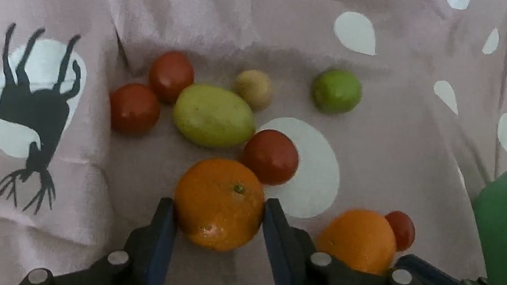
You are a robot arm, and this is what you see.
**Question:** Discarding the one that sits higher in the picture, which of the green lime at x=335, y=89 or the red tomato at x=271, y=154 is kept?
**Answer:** the red tomato

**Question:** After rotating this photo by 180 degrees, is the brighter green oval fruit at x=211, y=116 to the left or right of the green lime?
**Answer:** right

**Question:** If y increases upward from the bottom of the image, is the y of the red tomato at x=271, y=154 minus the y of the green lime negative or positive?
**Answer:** negative

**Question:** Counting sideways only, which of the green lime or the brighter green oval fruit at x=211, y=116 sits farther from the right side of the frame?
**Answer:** the brighter green oval fruit

